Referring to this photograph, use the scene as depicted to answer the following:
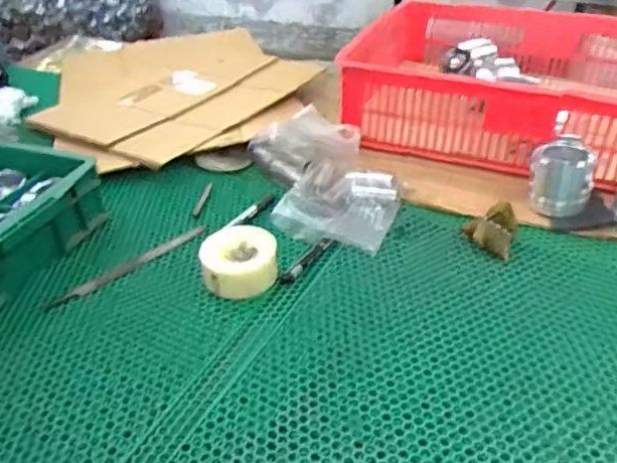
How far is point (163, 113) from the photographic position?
117.1cm

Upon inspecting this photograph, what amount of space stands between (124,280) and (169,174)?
0.236 metres

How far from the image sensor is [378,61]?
110.8cm

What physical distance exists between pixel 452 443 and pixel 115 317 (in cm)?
41.6

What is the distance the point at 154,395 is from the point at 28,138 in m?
0.771

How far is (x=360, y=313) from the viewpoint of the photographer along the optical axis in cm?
69.1

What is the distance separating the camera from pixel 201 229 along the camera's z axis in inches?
33.89

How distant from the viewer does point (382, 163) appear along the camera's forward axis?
3.120 feet

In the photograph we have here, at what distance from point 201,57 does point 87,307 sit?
93.2 centimetres

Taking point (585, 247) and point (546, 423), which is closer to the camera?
point (546, 423)

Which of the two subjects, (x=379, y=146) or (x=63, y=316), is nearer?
(x=63, y=316)

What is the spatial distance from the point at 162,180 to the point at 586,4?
192.9cm

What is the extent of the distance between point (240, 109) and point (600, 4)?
1.584 metres

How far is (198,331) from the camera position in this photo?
677 mm

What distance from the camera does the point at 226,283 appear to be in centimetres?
71.5

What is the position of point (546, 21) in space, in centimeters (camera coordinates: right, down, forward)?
(50.6, -44.7, 124.4)

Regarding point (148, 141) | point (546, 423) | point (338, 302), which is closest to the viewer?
point (546, 423)

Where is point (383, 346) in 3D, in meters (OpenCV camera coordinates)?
(0.084, 0.128, 0.646)

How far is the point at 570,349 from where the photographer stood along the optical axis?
0.635 metres

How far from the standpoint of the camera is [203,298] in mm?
730

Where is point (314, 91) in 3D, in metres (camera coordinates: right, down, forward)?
(0.012, -0.289, 1.191)

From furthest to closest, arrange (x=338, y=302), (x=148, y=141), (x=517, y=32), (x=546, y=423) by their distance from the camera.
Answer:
1. (x=517, y=32)
2. (x=148, y=141)
3. (x=338, y=302)
4. (x=546, y=423)

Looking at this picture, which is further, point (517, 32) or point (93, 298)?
point (517, 32)
